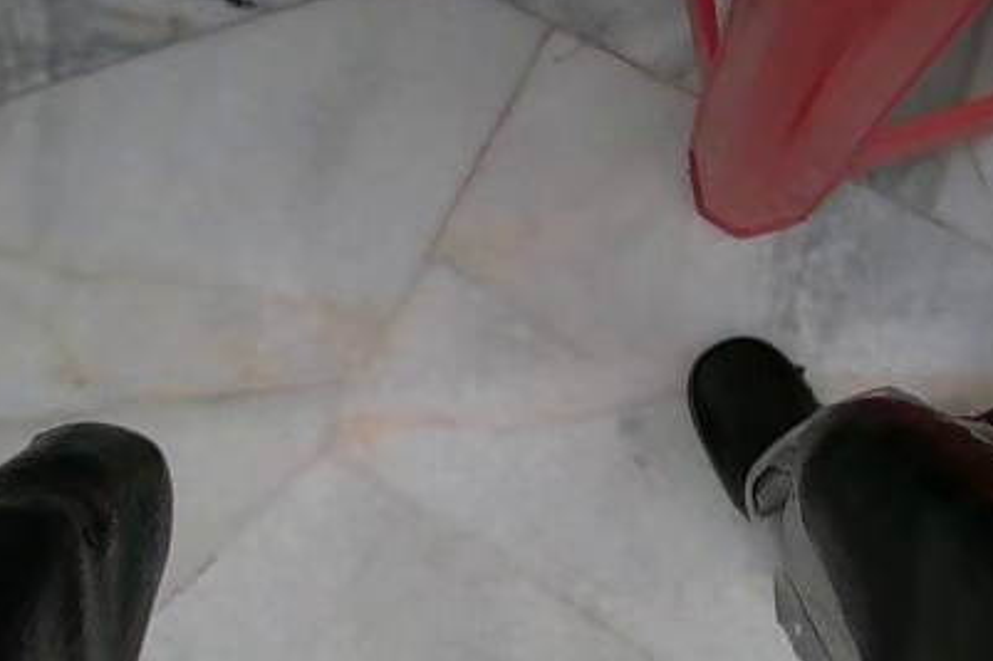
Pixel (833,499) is 54 cm above the floor.
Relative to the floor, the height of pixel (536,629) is 0 cm.
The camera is 64 cm above the floor.
